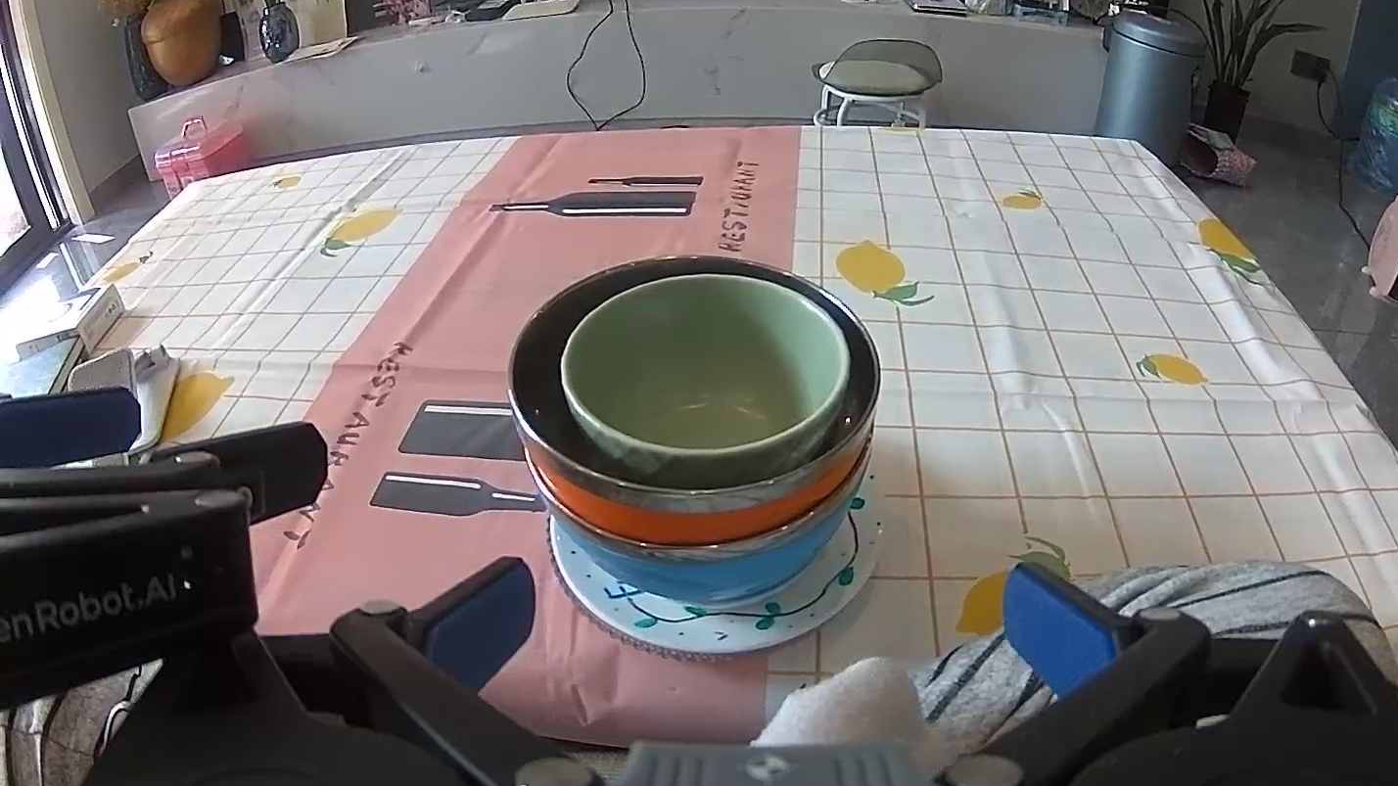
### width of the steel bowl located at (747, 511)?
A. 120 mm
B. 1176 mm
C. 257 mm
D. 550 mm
A

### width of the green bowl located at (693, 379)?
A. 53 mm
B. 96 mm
B

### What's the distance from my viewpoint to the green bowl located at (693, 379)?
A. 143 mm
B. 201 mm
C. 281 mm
C

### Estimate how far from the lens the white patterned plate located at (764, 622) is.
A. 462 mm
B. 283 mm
B

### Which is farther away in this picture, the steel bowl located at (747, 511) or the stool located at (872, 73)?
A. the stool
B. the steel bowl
A

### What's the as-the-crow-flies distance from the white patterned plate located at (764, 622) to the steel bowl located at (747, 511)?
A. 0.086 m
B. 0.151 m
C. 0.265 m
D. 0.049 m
A

